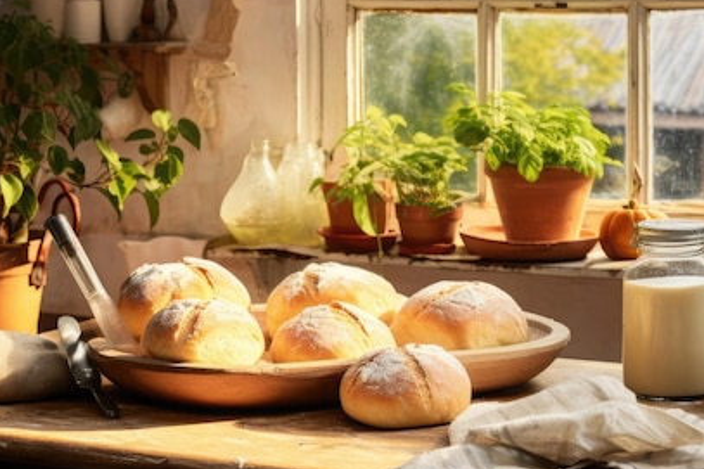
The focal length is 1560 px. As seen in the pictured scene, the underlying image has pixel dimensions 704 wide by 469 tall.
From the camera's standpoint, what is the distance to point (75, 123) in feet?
11.2

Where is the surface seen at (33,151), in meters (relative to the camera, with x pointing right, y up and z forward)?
(-0.67, 0.18, 3.31)

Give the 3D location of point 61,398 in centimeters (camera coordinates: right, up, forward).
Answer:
(-40, -23, 219)

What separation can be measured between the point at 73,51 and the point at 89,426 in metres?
1.59

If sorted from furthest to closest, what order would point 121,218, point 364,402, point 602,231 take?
point 121,218
point 602,231
point 364,402

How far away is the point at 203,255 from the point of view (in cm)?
351

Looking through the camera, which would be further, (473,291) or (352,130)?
(352,130)

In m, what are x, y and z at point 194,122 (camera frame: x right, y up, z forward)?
(-0.36, 0.26, 3.57)

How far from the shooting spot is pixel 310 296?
2194mm

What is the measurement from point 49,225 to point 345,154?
1.33 m

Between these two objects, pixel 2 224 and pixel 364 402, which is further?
pixel 2 224

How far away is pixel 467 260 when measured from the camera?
3.21 meters

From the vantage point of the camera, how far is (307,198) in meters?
3.44

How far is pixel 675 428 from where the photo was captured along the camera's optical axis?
5.69 feet

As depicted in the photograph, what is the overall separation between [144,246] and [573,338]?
1.03m

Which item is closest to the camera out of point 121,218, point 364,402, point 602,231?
point 364,402

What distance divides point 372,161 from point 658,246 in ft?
4.16

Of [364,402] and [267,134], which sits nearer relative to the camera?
[364,402]

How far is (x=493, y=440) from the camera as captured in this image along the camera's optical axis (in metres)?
1.78

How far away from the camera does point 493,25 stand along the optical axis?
336 centimetres

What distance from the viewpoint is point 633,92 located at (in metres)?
3.25

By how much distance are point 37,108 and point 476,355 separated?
1.60m

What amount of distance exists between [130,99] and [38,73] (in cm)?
22
